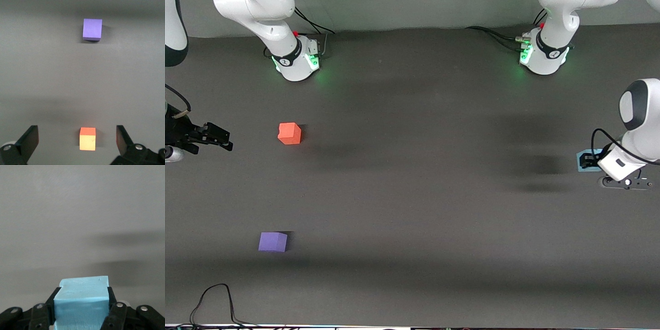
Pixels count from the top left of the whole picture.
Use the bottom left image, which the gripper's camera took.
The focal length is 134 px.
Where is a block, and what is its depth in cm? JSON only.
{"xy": [80, 297], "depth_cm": 13.2}
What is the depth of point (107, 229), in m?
0.304
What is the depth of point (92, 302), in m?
0.130
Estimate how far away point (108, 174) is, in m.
0.273
